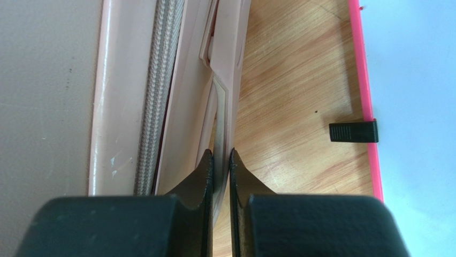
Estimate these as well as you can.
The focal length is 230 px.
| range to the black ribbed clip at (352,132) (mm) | 145 |
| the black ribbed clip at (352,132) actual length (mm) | 29 |
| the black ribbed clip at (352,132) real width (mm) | 12 |
